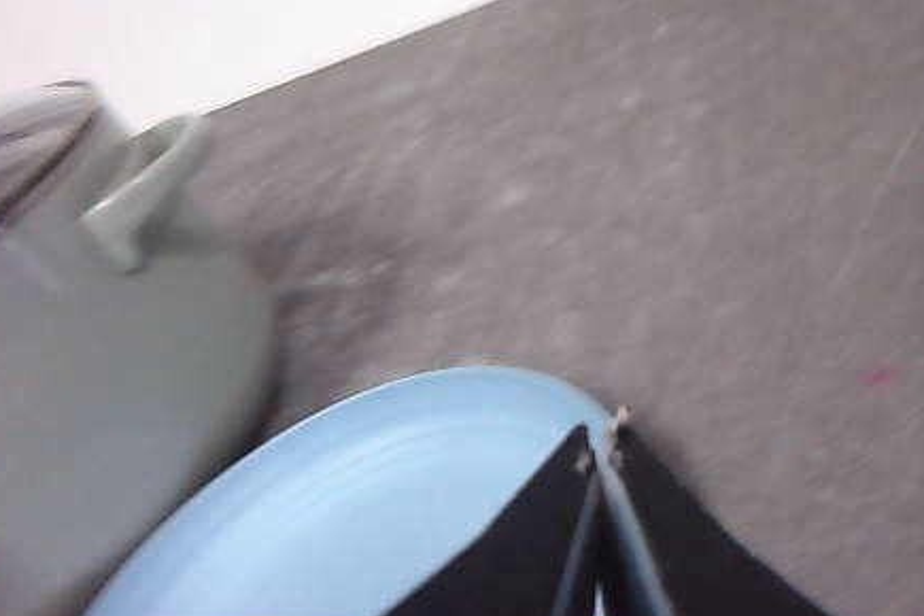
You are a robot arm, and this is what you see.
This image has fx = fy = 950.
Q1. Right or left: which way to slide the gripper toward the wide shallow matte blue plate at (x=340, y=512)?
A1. left

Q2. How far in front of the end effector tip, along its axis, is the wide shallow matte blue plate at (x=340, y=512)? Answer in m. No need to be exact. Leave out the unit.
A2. 0.17

